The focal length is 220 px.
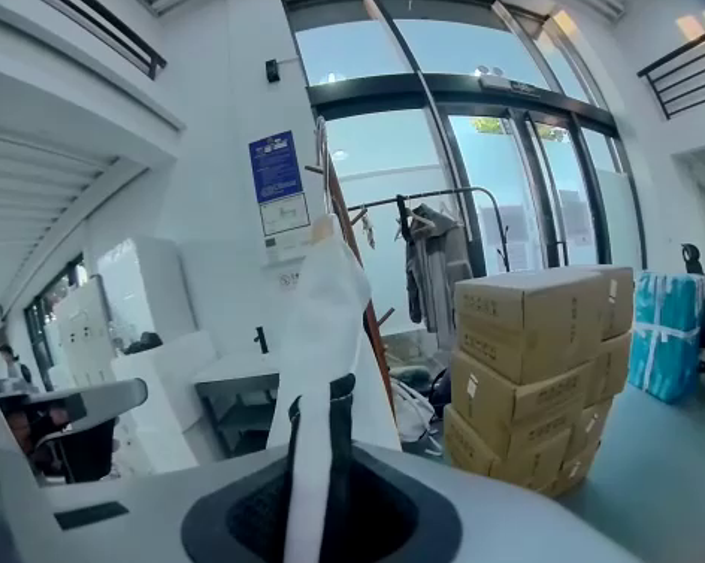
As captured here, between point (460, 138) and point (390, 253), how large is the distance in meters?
1.214

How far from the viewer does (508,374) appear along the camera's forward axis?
1.757 feet

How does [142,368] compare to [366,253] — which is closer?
[142,368]

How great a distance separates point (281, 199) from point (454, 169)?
1.330m

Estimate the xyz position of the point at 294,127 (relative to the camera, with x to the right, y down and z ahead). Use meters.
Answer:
(-0.357, -1.043, 1.390)

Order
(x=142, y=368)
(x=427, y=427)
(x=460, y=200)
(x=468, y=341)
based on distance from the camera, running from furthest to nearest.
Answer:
(x=460, y=200)
(x=427, y=427)
(x=142, y=368)
(x=468, y=341)

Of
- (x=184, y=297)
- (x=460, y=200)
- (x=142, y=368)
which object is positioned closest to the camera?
(x=142, y=368)

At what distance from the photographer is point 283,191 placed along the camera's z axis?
138.8 centimetres

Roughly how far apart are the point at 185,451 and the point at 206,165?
1.930 m

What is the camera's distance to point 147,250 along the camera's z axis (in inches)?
42.63

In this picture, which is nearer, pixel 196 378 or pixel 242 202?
pixel 196 378

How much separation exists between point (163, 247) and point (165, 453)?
1.383 metres

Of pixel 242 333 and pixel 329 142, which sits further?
pixel 329 142

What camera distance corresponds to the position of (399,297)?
1.728 meters

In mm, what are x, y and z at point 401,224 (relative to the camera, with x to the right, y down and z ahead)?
(295, -349, 1389)

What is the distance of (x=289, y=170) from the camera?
4.551 feet

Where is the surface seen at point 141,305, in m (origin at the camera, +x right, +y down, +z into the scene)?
(-1.232, 0.085, 1.004)

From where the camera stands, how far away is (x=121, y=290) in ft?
3.290

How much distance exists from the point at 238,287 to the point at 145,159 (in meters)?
1.249

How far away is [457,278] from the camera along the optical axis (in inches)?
44.90

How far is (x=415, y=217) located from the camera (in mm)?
1300

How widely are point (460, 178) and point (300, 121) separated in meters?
1.247

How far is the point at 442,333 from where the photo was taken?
1324 mm
